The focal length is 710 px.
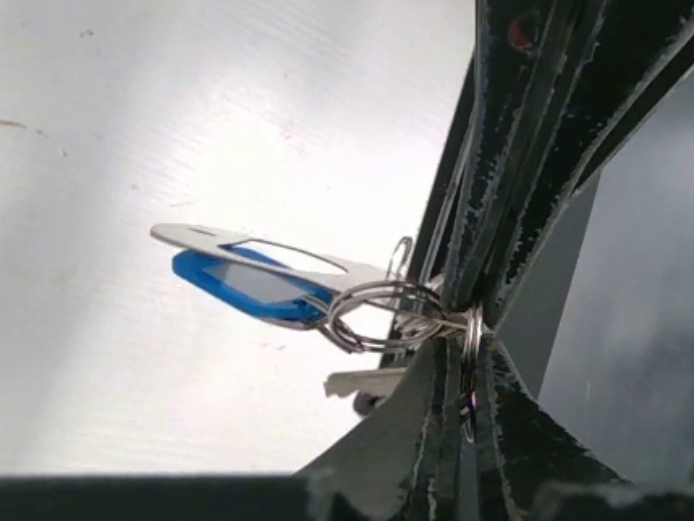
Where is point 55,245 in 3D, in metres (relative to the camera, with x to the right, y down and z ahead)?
(-0.130, -0.007, 0.349)

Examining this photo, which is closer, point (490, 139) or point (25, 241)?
point (490, 139)

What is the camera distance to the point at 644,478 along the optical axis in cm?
61.4

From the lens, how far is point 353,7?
419mm

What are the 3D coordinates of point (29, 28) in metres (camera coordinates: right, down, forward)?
(-0.136, -0.102, 0.337)

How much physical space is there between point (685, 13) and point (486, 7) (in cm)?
2.8

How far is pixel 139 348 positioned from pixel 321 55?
187 millimetres

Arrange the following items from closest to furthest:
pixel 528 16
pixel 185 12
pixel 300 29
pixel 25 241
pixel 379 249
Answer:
pixel 528 16 < pixel 25 241 < pixel 185 12 < pixel 300 29 < pixel 379 249

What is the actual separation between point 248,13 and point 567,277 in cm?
30.5

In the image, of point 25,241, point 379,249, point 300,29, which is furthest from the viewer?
point 379,249

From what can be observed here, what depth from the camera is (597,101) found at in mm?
101

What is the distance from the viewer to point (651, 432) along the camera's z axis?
0.617 meters

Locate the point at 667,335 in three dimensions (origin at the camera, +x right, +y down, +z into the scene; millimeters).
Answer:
(300, 71, 619)

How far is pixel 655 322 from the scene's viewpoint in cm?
61.0

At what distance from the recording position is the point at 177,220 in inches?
14.81

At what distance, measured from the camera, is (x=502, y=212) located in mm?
115

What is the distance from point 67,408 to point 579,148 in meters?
0.312

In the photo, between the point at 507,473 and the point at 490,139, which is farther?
the point at 490,139

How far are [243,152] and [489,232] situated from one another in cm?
28.9

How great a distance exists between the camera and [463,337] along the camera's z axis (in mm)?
132

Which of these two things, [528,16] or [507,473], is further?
[528,16]

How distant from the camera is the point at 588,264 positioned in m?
0.551

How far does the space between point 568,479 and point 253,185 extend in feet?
1.108
